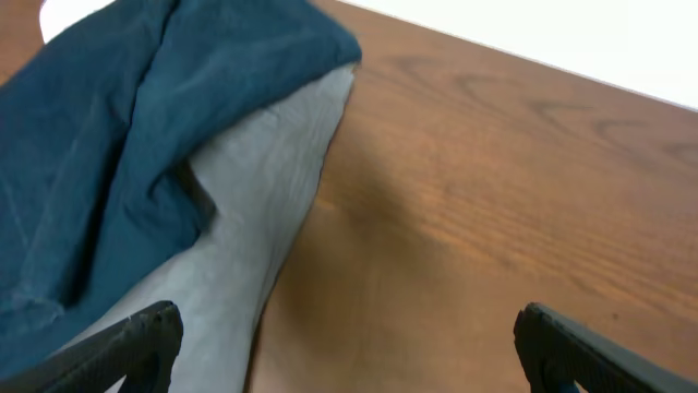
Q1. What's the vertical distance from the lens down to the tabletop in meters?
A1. About 0.332 m

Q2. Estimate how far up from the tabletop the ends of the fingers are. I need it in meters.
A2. About 0.233 m

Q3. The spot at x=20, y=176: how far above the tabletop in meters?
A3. About 0.079 m

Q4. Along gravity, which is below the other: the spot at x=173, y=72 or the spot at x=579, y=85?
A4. The spot at x=579, y=85

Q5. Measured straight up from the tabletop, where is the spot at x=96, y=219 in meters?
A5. About 0.099 m

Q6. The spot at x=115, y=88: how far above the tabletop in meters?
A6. About 0.111 m

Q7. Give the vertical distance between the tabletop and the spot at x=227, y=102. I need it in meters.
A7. About 0.101 m

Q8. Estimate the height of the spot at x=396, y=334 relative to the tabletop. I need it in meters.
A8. About 0.000 m

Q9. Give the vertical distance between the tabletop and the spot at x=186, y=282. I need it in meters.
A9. About 0.043 m

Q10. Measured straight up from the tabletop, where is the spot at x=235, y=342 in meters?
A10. About 0.035 m

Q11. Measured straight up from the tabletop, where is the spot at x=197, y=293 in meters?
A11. About 0.040 m

